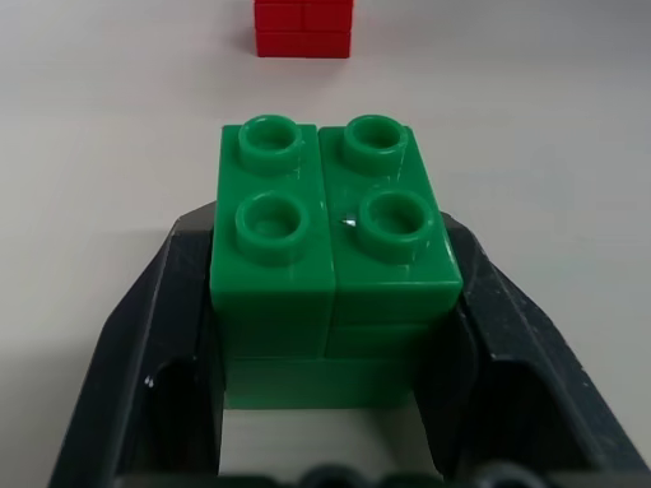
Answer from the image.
The true length of the green cube at column 271, row 254, not its pixel size, is 37 millimetres.
For the green cube at column 271, row 254, the width is 15 millimetres.
